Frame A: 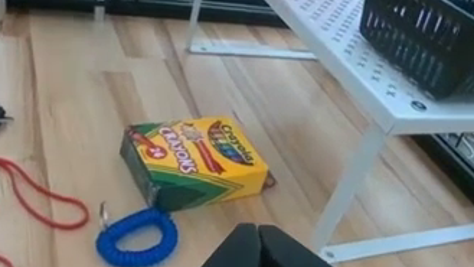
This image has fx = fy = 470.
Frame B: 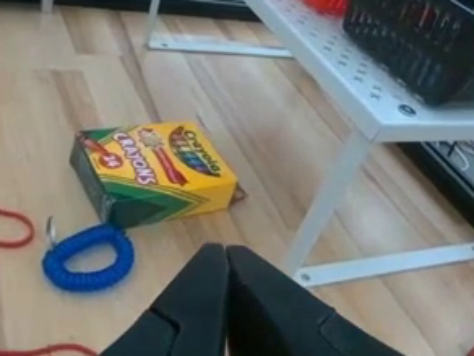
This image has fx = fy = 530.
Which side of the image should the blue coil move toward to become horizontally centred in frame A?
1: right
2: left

1

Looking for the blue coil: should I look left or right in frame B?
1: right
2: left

2

